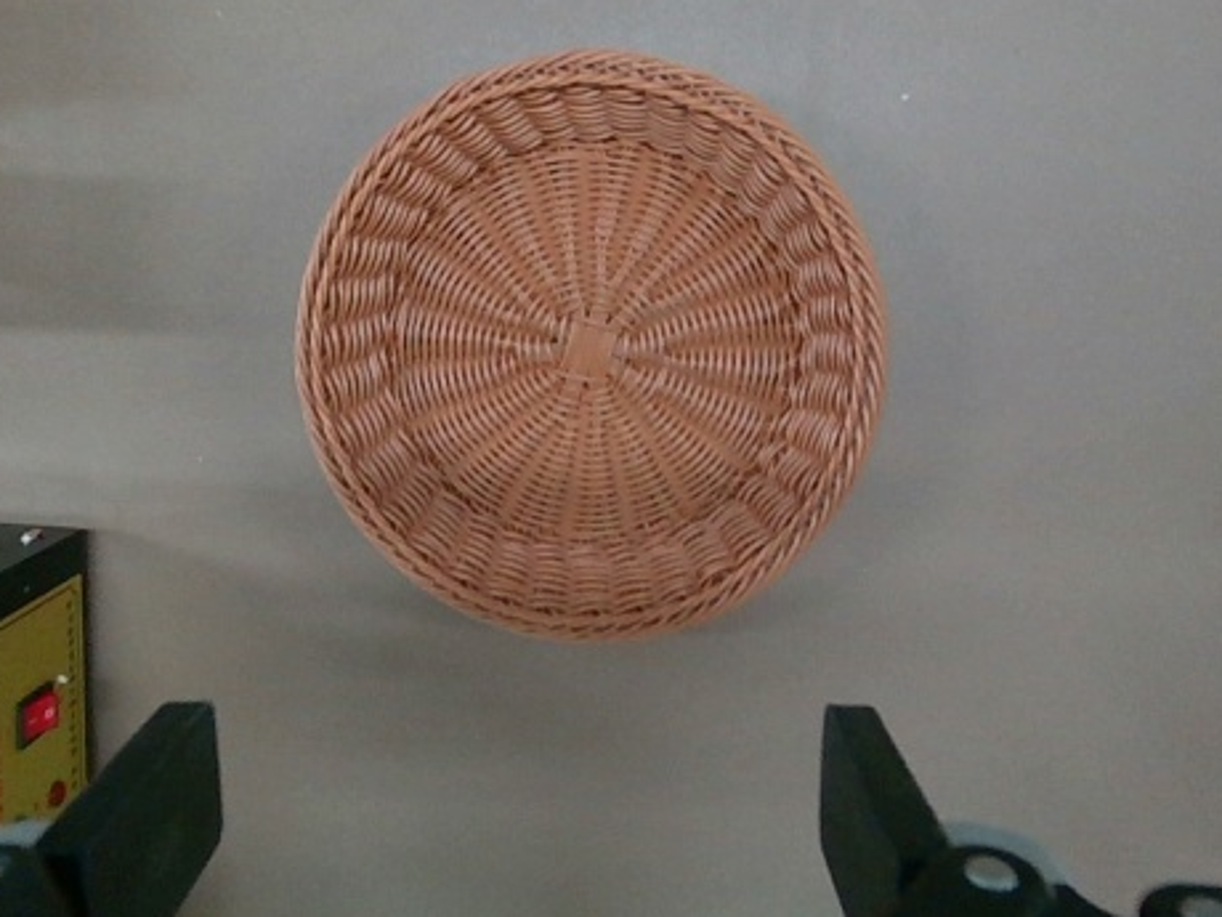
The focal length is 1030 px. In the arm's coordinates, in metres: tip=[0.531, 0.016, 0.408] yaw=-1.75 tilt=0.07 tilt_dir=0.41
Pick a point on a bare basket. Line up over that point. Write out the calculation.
Bare basket: pixel (593, 346)
Where the gripper would land: (608, 410)
Offset right in the picture ~ -0.006 m
Offset up in the picture ~ 0.034 m
Picture right, in the arm's axes = (cos(yaw), sin(yaw)) = (cos(-1.75), sin(-1.75)) = (-0.178, -0.984)
Picture up, in the arm's axes = (-sin(yaw), cos(yaw)) = (0.984, -0.178)
Move = offset right * picture right + offset up * picture up = -0.006 * (-0.178, -0.984) + 0.034 * (0.984, -0.178) = (0.035, 0.000) m
New position = tip + move = (0.531, 0.016) + (0.035, 0.000) = (0.566, 0.016) m
Length of the move = sqrt(0.035**2 + 0.000**2) = 0.035 m
Lined up to begin with (within 0.02 m)? 0.035 >= 0.02, so no
